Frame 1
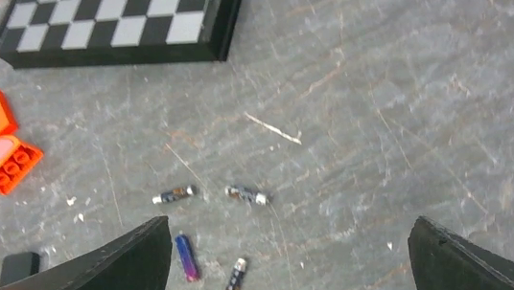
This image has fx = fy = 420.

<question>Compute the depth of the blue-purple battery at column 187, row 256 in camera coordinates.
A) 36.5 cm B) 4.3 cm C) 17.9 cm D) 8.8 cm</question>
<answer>A) 36.5 cm</answer>
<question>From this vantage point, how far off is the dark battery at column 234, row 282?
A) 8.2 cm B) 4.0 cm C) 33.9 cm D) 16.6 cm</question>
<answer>C) 33.9 cm</answer>
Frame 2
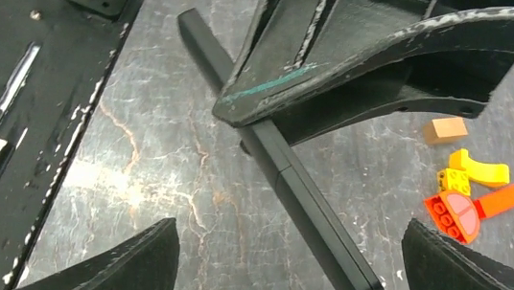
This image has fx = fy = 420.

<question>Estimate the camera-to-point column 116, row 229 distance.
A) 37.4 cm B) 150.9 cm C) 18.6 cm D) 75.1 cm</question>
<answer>A) 37.4 cm</answer>
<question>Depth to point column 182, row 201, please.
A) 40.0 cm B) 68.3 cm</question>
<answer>A) 40.0 cm</answer>
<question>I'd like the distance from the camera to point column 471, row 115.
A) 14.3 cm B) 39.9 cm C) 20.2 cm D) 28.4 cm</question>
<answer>C) 20.2 cm</answer>
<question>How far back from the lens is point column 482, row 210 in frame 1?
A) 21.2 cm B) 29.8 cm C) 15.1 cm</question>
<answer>B) 29.8 cm</answer>
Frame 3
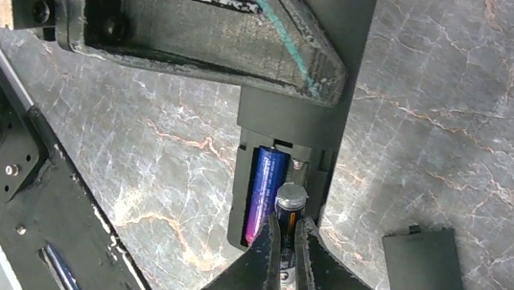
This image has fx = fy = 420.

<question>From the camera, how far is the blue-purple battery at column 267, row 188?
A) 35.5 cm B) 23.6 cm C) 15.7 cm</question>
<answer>C) 15.7 cm</answer>
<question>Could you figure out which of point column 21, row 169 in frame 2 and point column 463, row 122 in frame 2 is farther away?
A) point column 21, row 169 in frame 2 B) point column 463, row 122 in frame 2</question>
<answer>B) point column 463, row 122 in frame 2</answer>
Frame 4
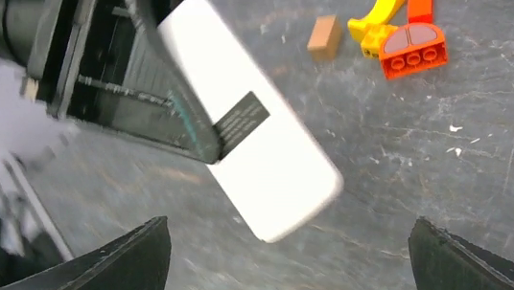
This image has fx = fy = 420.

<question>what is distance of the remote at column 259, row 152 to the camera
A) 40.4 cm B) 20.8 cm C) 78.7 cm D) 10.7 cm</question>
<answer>B) 20.8 cm</answer>
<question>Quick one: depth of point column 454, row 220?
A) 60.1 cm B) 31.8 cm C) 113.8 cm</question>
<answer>B) 31.8 cm</answer>
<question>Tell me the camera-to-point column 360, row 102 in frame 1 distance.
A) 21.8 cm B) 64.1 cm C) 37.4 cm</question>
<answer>C) 37.4 cm</answer>
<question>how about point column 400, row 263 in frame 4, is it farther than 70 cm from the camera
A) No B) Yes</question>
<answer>A) No</answer>
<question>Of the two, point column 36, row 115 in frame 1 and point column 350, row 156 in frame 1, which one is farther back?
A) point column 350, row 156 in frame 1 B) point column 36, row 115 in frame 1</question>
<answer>B) point column 36, row 115 in frame 1</answer>
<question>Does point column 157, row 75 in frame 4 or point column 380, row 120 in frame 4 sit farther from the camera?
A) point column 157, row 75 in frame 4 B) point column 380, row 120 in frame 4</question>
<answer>B) point column 380, row 120 in frame 4</answer>
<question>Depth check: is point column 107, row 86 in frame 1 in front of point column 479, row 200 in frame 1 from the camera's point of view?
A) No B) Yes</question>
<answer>A) No</answer>
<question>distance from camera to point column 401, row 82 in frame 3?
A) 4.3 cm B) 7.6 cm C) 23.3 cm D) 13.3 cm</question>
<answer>C) 23.3 cm</answer>
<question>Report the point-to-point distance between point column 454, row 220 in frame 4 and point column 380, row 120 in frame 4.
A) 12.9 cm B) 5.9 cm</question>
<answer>A) 12.9 cm</answer>
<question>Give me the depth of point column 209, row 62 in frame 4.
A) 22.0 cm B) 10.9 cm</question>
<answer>A) 22.0 cm</answer>
